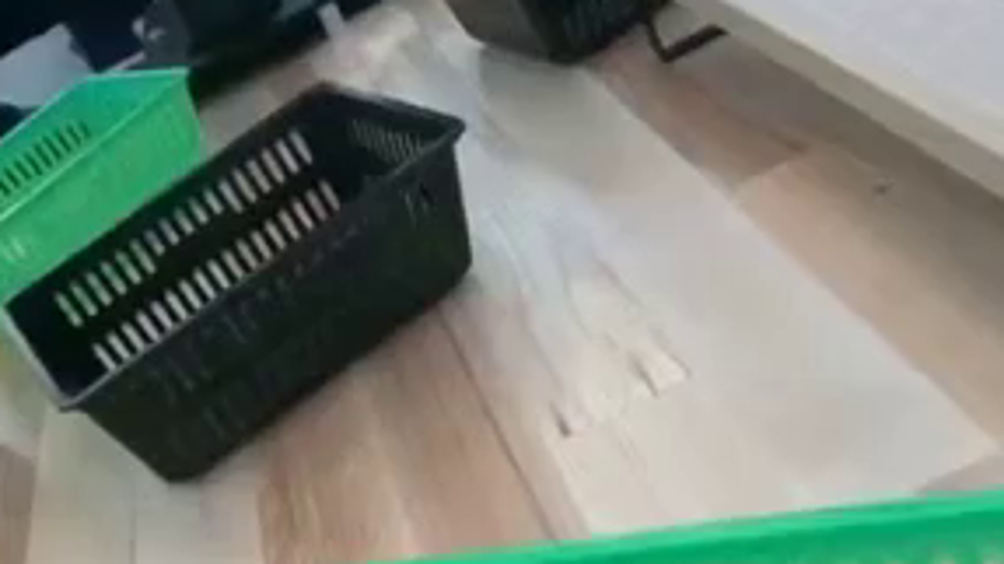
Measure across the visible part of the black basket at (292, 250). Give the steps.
True size ≈ 14.8 cm
Edge pixels: (77, 409), (460, 126)
Size in pixels = √((460 - 77)² + (409 - 126)²) = 476 px
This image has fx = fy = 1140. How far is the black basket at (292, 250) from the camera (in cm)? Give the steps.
Distance = focal length · true size / size in pixels = 1140 · 14.8 / 476 = 35.4 cm
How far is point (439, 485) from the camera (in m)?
0.31
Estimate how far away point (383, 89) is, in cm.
54.9
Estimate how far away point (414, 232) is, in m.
0.37
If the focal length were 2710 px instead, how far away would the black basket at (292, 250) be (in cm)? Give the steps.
Distance = focal length · true size / size in pixels = 2710 · 14.8 / 476 = 84.3 cm
